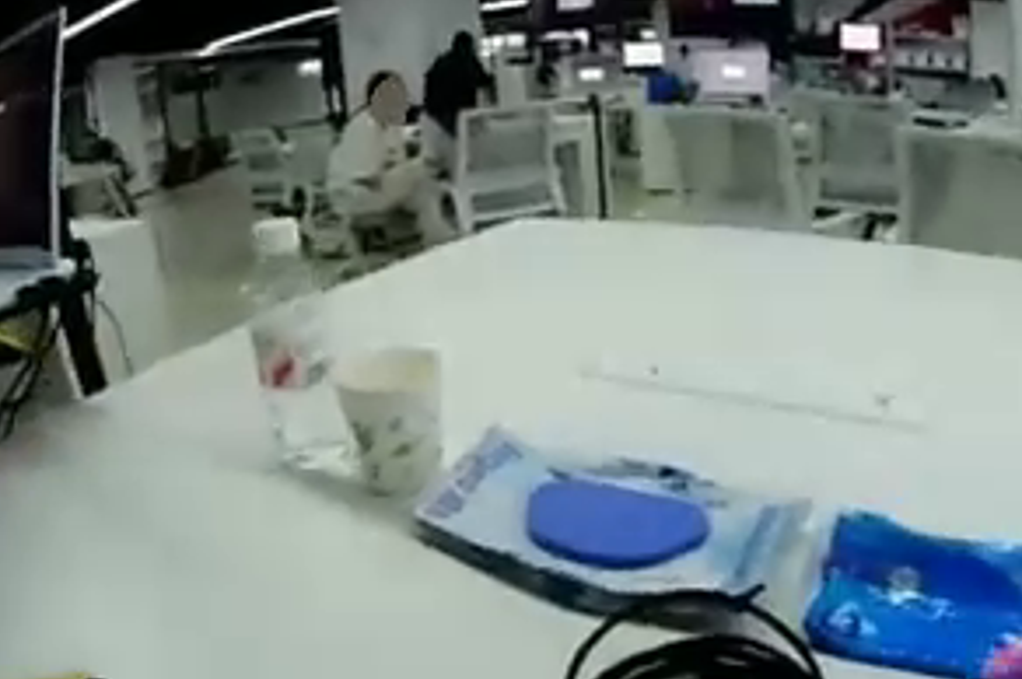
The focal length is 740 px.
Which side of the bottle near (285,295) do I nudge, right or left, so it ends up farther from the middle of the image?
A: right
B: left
A
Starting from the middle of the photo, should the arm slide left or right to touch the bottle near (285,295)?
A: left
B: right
A
